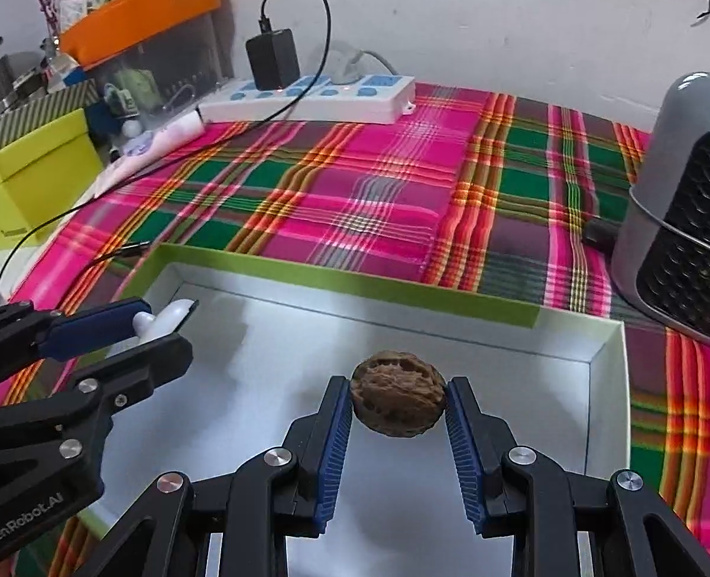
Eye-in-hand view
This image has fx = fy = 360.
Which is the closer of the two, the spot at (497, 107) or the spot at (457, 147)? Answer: the spot at (457, 147)
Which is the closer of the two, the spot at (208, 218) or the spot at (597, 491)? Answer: the spot at (597, 491)
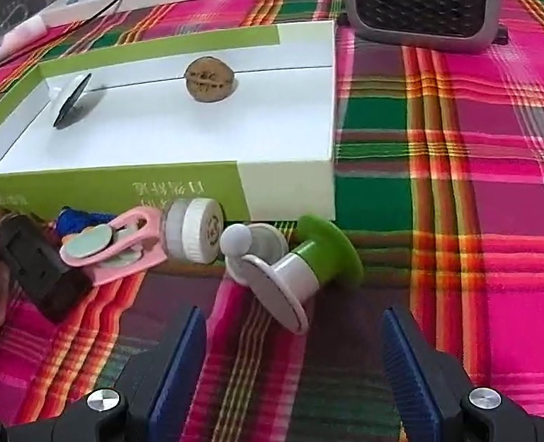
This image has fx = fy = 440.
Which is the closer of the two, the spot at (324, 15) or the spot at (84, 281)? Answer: the spot at (84, 281)
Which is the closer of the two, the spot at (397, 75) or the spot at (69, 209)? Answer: the spot at (69, 209)
